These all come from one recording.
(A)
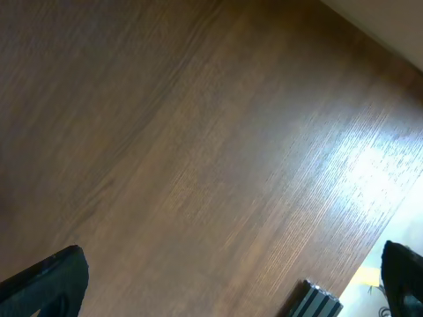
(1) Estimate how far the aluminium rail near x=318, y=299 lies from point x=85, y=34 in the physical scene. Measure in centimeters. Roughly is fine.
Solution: 51 cm
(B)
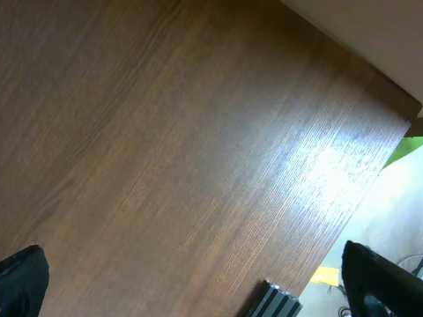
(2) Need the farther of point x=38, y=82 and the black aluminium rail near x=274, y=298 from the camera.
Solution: the black aluminium rail near x=274, y=298
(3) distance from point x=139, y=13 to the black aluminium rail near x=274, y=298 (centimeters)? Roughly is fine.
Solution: 46 cm
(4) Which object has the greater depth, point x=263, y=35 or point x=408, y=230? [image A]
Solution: point x=408, y=230
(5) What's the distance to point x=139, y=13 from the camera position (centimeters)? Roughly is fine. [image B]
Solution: 39 cm
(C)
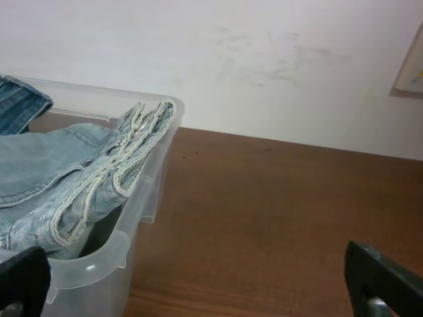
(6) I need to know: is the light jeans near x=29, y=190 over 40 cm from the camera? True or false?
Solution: false
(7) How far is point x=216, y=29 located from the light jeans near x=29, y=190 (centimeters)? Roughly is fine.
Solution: 44 cm
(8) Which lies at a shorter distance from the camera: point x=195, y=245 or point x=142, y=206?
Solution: point x=142, y=206
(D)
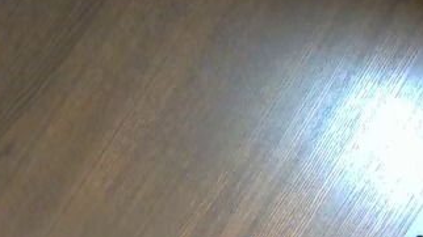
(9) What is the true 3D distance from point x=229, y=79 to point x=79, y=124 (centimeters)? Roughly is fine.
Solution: 15 cm
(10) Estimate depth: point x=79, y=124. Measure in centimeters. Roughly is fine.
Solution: 40 cm
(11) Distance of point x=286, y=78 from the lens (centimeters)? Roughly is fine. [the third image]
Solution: 57 cm
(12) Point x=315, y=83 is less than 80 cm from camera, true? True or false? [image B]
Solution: true
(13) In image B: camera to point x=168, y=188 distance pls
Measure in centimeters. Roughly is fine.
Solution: 41 cm
